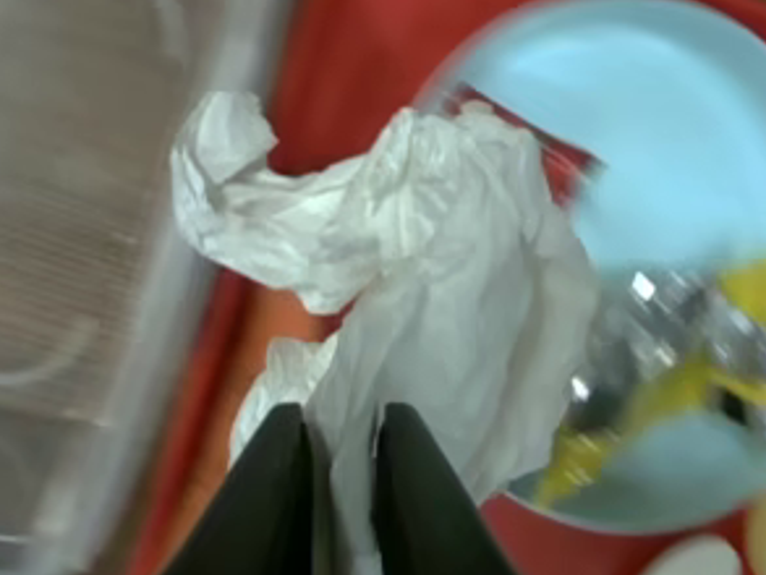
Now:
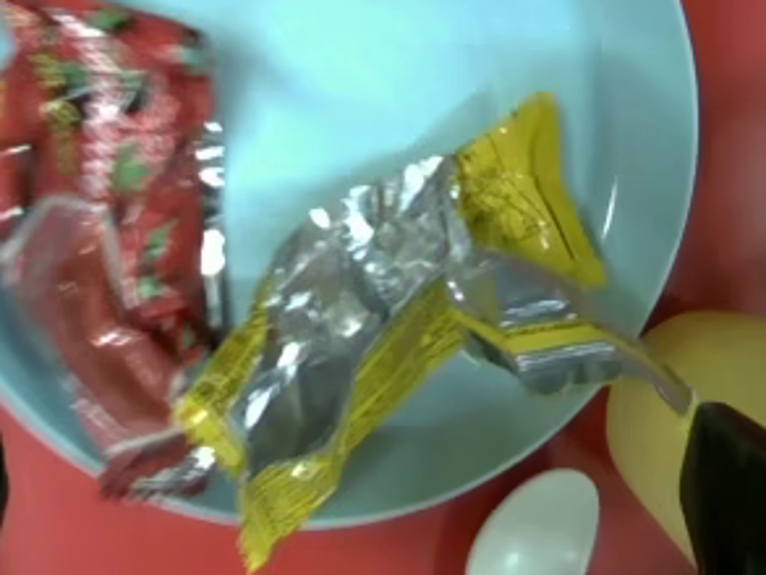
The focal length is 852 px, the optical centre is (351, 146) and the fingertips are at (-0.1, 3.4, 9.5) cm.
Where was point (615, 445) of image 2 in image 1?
[754, 545]
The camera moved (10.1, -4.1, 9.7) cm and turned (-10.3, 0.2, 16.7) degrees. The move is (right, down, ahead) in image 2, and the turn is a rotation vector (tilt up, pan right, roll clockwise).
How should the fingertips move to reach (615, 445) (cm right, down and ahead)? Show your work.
In image 1: (754, 545)
Lens distortion: small
With the camera's turn undone = (754, 545) rotated by (10.3, -0.2, -16.7) degrees = (801, 251)
Disparity in y = 251 - 445 = -194 px
Pixels from centre = 251 - 146 = 105 px
Depth = (focal length · move down - pixels from centre · move ahead) / disparity = (852 · (-4.1) - 105 · 9.7) / (-194) = (-3493.2 - 1018.5) / (-194) = -4511.7 / (-194) = 23.3 cm
Right of the camera = (x - centre x) · depth / focal length = (615 - 351) · 23.3 / 852 = 7.2 cm
Down from the camera = (y - centre y) · depth / focal length = (445 - 146) · 23.3 / 852 = 8.2 cm
From the fingertips = (right, down, depth) - fingertips = (7.2, 8.2, 23.3) - (-0.1, 3.4, 9.5) = (7.3, 4.8, 13.8) cm
Between the fingers? no
